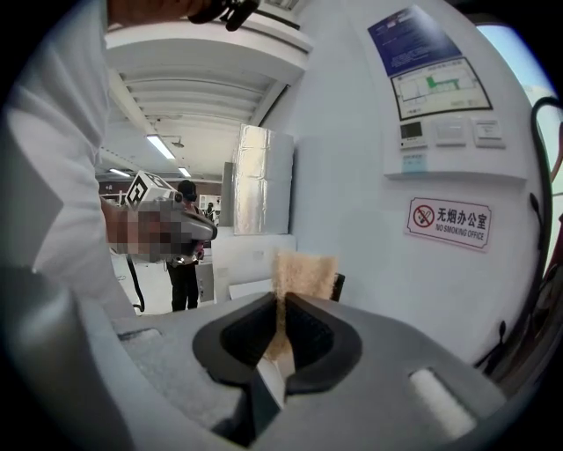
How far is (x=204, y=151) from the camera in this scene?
9.661ft

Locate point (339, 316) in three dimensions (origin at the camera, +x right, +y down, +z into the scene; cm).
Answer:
(3.4, 5.4, 6.7)

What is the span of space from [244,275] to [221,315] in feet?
2.364

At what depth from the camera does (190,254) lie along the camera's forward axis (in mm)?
203

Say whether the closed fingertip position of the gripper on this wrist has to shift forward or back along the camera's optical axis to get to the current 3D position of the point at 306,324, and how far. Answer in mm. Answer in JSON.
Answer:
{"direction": "back", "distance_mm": 30}

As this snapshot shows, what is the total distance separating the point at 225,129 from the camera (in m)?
2.130

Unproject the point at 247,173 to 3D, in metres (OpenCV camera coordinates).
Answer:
(-0.210, -0.305, 0.743)

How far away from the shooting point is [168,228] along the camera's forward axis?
17.3 cm

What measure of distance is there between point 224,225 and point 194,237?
104.5 cm

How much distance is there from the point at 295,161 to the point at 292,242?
1.873 ft

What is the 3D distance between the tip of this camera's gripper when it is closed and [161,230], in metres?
0.202

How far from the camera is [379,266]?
16.08 inches

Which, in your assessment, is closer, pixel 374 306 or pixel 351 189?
pixel 374 306

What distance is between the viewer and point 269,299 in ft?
0.309

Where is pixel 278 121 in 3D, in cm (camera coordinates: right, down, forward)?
(-4.9, -106.0, 116.1)

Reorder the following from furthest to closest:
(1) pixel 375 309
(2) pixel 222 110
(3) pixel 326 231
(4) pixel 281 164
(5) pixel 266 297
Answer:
1. (2) pixel 222 110
2. (4) pixel 281 164
3. (3) pixel 326 231
4. (1) pixel 375 309
5. (5) pixel 266 297

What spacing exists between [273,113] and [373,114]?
136.6cm

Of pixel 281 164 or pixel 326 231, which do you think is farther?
pixel 281 164

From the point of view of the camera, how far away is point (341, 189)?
1.855 ft

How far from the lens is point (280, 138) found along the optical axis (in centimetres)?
79.6

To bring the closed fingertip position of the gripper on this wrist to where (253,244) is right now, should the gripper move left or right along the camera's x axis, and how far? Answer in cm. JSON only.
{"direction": "left", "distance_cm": 15.9}

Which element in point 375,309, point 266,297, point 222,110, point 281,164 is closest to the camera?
point 266,297

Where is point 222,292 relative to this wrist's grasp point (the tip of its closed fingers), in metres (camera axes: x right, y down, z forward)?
(-0.341, 0.331, 0.567)

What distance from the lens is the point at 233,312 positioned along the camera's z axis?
70 millimetres

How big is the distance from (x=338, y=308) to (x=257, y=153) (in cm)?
85.7

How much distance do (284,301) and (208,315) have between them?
2.35 inches
